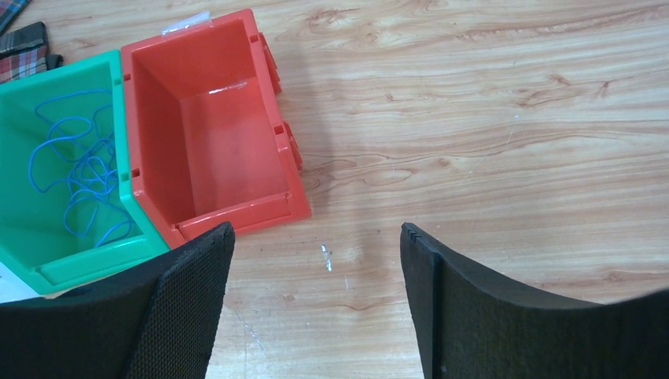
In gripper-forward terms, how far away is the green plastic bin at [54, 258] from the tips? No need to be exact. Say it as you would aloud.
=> six centimetres
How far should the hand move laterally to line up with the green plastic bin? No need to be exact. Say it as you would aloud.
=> twenty-four centimetres left
